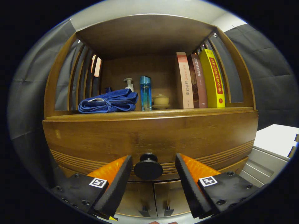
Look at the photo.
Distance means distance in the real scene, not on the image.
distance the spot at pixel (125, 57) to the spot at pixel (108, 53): 10.8 cm.
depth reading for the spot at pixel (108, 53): 48.6 cm.
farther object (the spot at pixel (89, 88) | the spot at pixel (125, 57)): The spot at pixel (125, 57).
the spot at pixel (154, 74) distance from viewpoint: 53.9 cm.
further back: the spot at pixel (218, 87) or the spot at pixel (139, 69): The spot at pixel (139, 69).
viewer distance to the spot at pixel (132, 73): 53.8 cm.
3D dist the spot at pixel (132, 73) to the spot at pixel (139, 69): 4.9 cm.
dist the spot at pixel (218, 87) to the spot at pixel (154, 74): 35.6 cm.
